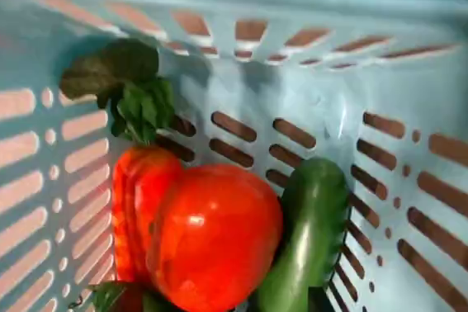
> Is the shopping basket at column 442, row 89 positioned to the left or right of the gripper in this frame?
Right
